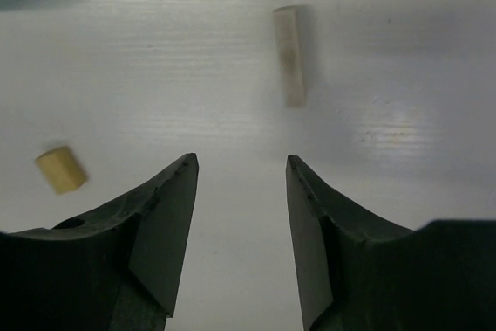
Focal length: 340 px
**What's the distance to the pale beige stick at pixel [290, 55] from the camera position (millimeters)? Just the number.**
186

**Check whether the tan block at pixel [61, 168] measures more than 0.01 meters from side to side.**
Yes

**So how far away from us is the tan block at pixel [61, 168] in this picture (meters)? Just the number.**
0.250

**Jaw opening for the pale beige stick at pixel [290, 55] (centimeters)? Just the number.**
1.2

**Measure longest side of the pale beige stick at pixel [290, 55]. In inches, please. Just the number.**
2.2

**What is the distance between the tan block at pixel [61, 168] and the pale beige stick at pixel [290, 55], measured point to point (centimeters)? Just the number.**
18.7

